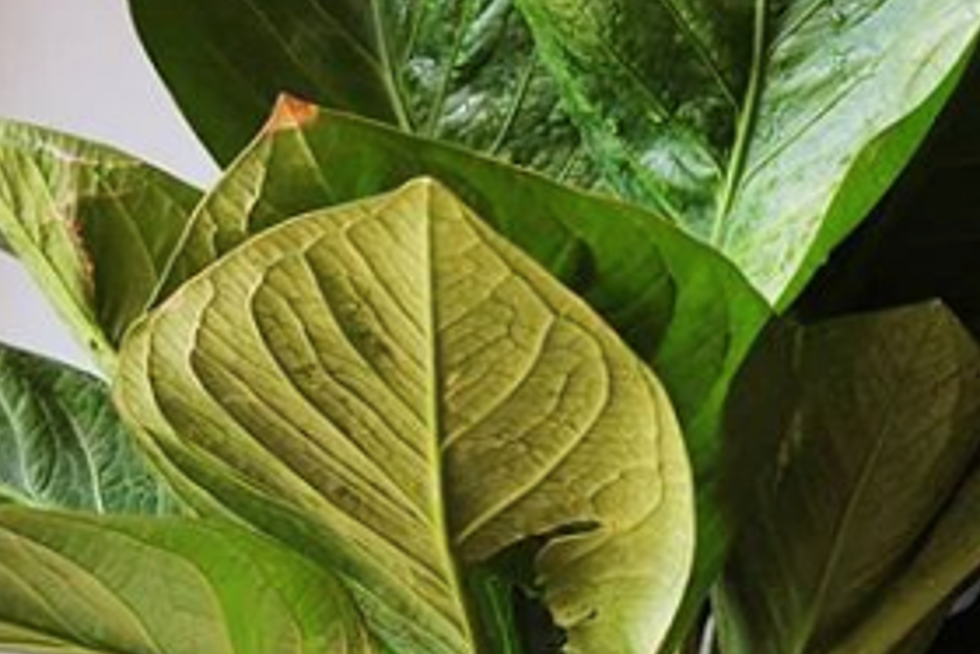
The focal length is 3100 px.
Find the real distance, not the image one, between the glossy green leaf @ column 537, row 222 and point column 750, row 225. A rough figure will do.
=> About 4 inches.
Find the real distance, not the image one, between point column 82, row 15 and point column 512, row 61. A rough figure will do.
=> About 13 inches.
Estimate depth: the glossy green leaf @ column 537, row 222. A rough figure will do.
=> About 28 inches.
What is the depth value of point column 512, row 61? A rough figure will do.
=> About 34 inches.
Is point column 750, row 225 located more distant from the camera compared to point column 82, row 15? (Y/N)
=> N.
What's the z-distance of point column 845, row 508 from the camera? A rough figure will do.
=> About 33 inches.
